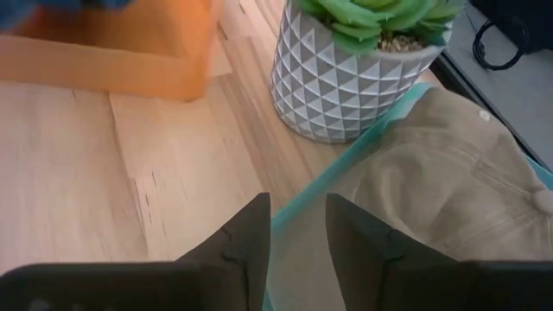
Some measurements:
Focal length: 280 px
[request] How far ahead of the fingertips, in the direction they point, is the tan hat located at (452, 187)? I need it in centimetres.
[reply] 6.9 cm
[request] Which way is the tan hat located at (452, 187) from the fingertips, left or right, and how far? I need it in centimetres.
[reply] right by 10.5 cm
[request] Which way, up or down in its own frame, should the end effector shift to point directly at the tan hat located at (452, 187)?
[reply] down
